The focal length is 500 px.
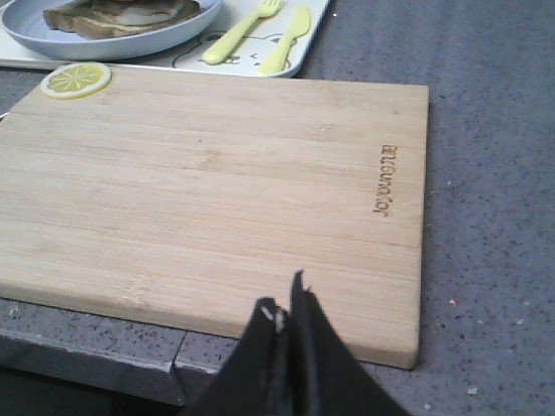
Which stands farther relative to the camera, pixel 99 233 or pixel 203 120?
pixel 203 120

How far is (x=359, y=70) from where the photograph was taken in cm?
45.4

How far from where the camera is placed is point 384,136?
34.8cm

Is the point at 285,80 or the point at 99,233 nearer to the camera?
the point at 99,233

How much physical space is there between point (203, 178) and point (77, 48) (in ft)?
0.727

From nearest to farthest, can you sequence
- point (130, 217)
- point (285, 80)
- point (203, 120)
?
point (130, 217) < point (203, 120) < point (285, 80)

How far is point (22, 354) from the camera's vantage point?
274 mm

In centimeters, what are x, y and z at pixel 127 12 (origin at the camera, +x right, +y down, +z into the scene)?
(-14.2, -18.5, 47.0)

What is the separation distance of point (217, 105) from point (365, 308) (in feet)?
0.709

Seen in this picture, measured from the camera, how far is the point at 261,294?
25.6cm

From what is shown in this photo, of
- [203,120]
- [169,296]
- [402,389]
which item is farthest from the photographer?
[203,120]

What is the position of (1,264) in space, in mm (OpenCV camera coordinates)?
(-155, 32, 282)

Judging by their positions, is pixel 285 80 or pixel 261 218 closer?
pixel 261 218

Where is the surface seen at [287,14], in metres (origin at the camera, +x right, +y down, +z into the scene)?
(0.011, -0.214, 0.547)

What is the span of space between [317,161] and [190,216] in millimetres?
93

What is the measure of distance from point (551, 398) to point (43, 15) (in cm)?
54.6

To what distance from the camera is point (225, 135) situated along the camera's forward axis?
36.1 cm

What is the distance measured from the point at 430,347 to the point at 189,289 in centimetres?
12.5

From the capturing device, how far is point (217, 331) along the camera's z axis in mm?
254

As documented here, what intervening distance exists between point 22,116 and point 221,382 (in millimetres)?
385

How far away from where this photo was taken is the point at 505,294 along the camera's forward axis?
26.5 centimetres

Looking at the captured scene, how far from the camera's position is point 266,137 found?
35.6 cm

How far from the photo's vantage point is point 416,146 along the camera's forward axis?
1.107 ft
